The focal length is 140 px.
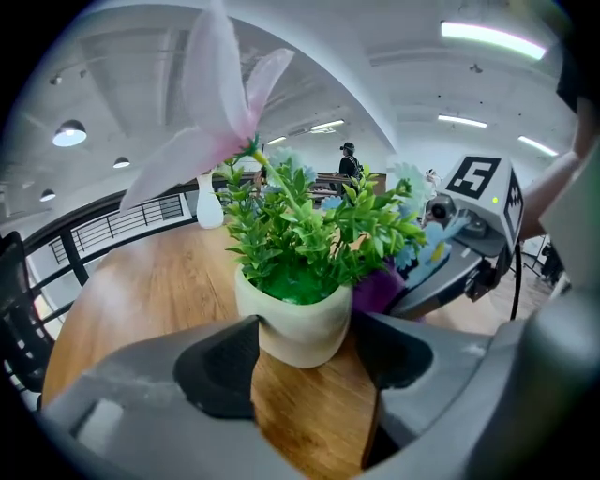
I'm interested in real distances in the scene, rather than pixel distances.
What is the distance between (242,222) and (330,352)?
12.9 cm

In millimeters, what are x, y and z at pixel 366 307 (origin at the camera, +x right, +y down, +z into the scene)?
(55, 57, 114)

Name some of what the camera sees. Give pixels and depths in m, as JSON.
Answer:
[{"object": "cream pot", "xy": [298, 323], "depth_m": 0.087}]

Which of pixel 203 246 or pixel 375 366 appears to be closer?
pixel 375 366

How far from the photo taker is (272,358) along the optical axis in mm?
115

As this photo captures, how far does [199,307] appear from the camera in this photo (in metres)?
0.17

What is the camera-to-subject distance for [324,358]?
0.343ft

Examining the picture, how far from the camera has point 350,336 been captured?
0.14 meters

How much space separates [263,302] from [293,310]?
0.02 meters

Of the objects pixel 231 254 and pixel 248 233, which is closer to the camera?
pixel 248 233

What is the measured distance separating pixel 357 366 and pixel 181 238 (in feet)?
1.86

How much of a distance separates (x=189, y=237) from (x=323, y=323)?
0.51m

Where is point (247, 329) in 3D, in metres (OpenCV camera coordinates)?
(-0.032, 0.050, 0.071)

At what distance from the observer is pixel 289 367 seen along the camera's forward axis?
0.11m

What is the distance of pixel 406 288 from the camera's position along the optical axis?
11.2 cm

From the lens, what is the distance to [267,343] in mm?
108

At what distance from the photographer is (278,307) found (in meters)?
0.10

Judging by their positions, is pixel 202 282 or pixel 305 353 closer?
pixel 305 353
